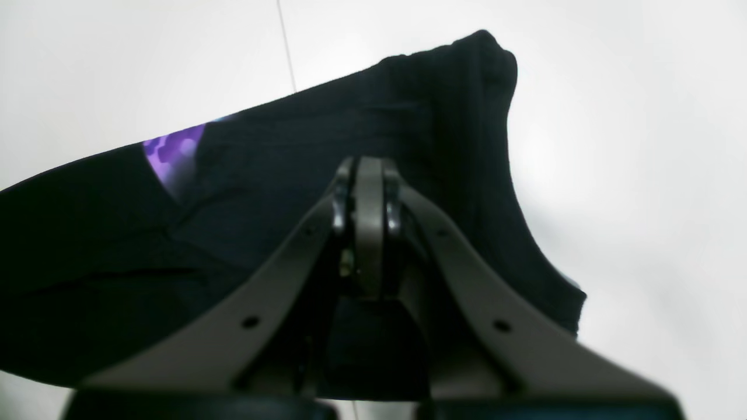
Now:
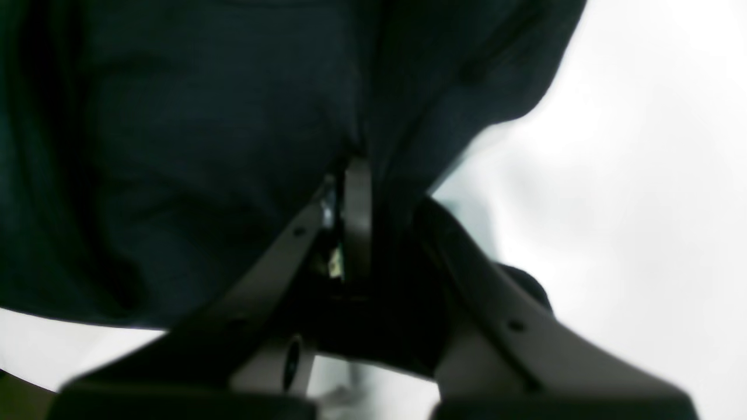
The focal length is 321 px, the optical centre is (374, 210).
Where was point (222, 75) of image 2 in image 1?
[255, 173]
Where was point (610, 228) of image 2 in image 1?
[580, 205]
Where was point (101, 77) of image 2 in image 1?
[186, 195]
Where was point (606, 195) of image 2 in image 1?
[563, 178]
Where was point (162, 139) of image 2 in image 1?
[224, 225]
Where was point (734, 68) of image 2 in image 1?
[624, 52]
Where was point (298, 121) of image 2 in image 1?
[306, 188]
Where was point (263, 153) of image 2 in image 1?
[288, 216]
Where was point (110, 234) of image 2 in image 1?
[197, 302]
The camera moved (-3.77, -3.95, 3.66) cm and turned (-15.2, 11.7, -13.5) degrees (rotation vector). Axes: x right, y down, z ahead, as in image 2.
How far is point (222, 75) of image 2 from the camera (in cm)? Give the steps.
Match in image 1: (255, 173)
Lens distortion: small
With the camera's turn undone = (255, 173) rotated by (15.2, -11.7, 13.5) degrees = (185, 31)
Disparity in y = 31 - 75 = -44 px
Pixels from centre = 31 - 210 = -179 px
Depth = (focal length × move down - pixels from centre × move ahead) / disparity = (321 × (-3.95) - (-179) × 3.66) / (-44) = (-1267.95 - (-655.14)) / (-44) = -612.81 / (-44) = 13.9 cm
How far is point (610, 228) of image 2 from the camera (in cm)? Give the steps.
Match in image 1: (580, 205)
Lens distortion: small
With the camera's turn undone = (580, 205) rotated by (15.2, -11.7, 13.5) degrees = (506, 161)
Disparity in x = 506 - 610 = -104 px
Pixels from centre = 506 - 374 = 132 px
Depth = (focal length × move right - pixels from centre × move ahead) / disparity = (321 × (-3.77) - 132 × 3.66) / (-104) = (-1210.17 - 483.12) / (-104) = -1693.29 / (-104) = 16.3 cm
